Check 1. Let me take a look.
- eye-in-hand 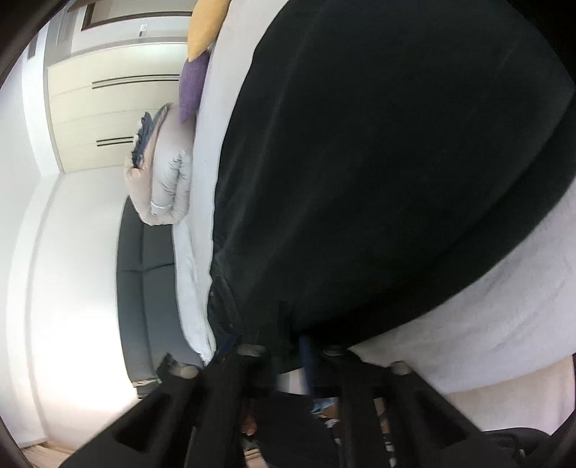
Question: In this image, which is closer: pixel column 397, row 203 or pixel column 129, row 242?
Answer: pixel column 397, row 203

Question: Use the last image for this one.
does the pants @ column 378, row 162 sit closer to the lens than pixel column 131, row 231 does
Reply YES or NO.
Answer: YES

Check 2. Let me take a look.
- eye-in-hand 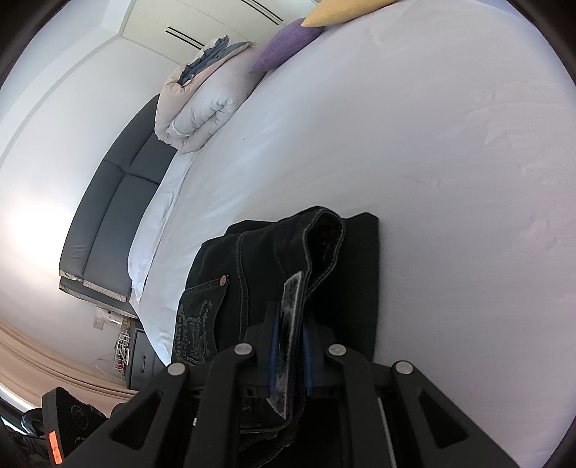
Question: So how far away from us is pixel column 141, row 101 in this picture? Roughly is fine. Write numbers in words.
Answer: one hundred forty-seven centimetres

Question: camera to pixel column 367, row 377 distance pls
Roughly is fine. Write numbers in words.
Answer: six centimetres

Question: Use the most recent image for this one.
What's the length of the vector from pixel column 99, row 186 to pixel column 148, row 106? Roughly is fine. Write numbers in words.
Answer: eighty-three centimetres

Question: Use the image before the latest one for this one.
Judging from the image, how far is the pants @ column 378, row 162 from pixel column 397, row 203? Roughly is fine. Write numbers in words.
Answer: two centimetres

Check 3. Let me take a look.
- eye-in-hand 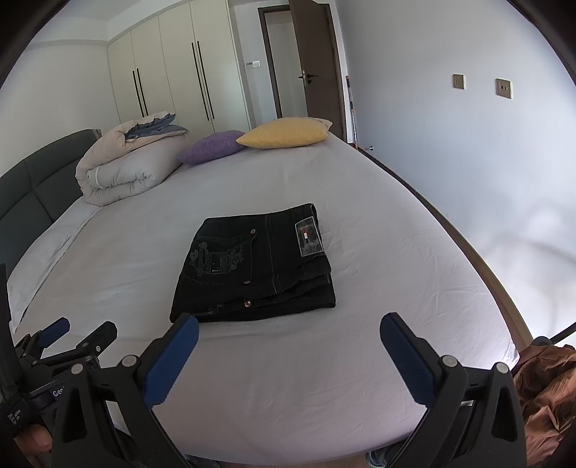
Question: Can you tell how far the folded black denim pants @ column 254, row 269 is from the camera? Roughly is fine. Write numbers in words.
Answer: thirty-five centimetres

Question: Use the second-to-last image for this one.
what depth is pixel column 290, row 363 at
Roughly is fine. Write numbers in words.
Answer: nine centimetres

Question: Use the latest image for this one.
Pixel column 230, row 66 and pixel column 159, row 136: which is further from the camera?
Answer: pixel column 230, row 66

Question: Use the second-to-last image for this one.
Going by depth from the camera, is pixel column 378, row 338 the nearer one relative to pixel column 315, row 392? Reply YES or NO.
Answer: NO

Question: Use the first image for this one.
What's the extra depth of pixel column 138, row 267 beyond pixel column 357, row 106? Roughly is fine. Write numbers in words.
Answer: one hundred thirty-two centimetres

